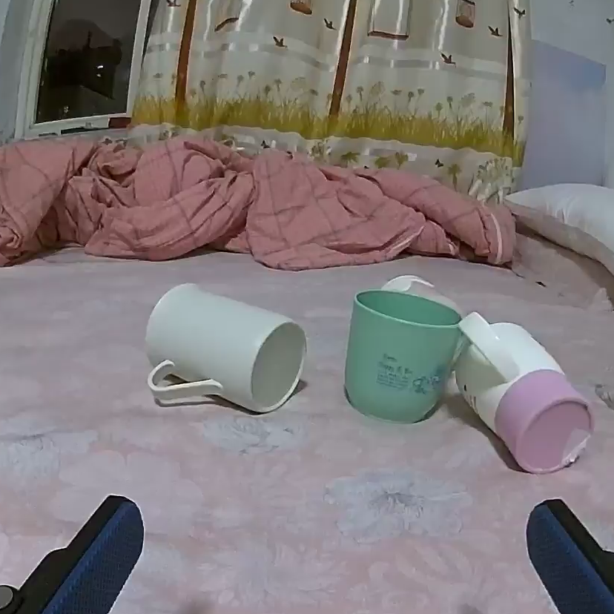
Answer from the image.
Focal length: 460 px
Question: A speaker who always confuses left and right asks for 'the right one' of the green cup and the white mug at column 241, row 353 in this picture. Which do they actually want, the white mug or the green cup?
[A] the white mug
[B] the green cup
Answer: [A] the white mug

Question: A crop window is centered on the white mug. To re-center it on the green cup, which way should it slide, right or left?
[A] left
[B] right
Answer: [B] right

